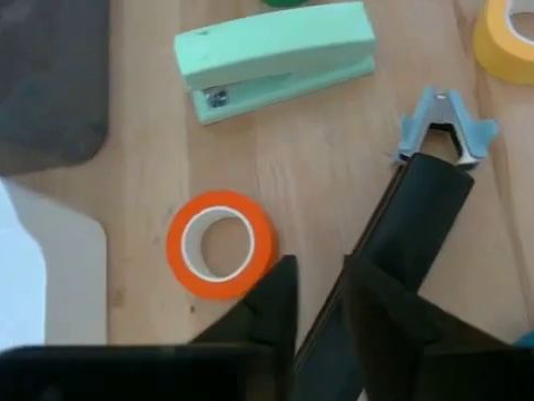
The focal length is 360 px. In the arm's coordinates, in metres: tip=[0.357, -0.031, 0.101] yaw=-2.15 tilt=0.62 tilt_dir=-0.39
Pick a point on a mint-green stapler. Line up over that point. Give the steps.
Mint-green stapler: pixel (260, 59)
Spot straight below the gripper: (327, 282)
Error right in the picture: about -0.030 m
Error up in the picture: about 0.118 m
Picture right, in the arm's axes = (cos(yaw), sin(yaw)) = (cos(-2.15), sin(-2.15)) = (-0.547, -0.837)
Picture up, in the arm's axes = (-sin(yaw), cos(yaw)) = (0.837, -0.547)
Move = error right * picture right + error up * picture up = -0.030 * (-0.547, -0.837) + 0.118 * (0.837, -0.547) = (0.115, -0.039) m
Target = tip + move = (0.357, -0.031) + (0.115, -0.039) = (0.472, -0.070) m
Length of the move = sqrt(0.115^2 + (-0.039)^2) = 0.121 m
Lined up to begin with (within 0.02 m)? 0.121 >= 0.02, so no
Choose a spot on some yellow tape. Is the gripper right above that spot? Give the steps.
Yellow tape: pixel (527, 61)
Spot straight below the gripper: (327, 282)
Error right in the picture: about 0.115 m
Error up in the picture: about 0.116 m
Picture right, in the arm's axes = (cos(yaw), sin(yaw)) = (cos(-2.15), sin(-2.15)) = (-0.547, -0.837)
Picture up, in the arm's axes = (-sin(yaw), cos(yaw)) = (0.837, -0.547)
Move = error right * picture right + error up * picture up = 0.115 * (-0.547, -0.837) + 0.116 * (0.837, -0.547) = (0.034, -0.160) m
Target = tip + move = (0.357, -0.031) + (0.034, -0.160) = (0.391, -0.191) m
Length of the move = sqrt(0.034^2 + (-0.160)^2) = 0.164 m
Lined up (within 0.02 m)? 0.164 >= 0.02, so no
